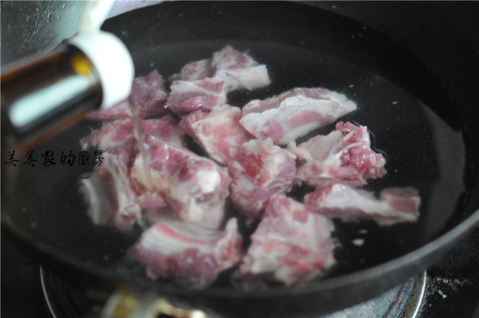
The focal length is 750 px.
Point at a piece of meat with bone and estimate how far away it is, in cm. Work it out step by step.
Location: (293, 113)
Opposite edges: (241, 123), (352, 102)
Size in the image = √((352 − 241)² + (123 − 102)²) = 113 px
Physical size ≈ 6.5 cm
Depth = focal length × physical size ÷ size in the image = 750 × 6.5 ÷ 113 = 43.1 cm
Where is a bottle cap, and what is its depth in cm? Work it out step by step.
Location: (108, 63)
Opposite edges: (92, 32), (126, 98)
Size in the image = √((126 − 92)² + (98 − 32)²) = 74 px
Physical size ≈ 3.1 cm
Depth = focal length × physical size ÷ size in the image = 750 × 3.1 ÷ 74 = 31.4 cm
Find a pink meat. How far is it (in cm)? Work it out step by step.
Location: (365, 204)
Opposite edges: (304, 199), (418, 207)
Size in the image = √((418 − 304)² + (207 − 199)²) = 114 px
Physical size ≈ 5.9 cm
Depth = focal length × physical size ÷ size in the image = 750 × 5.9 ÷ 114 = 38.8 cm
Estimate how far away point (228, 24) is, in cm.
51.1
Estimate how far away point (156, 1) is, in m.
0.521
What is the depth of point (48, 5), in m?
0.484
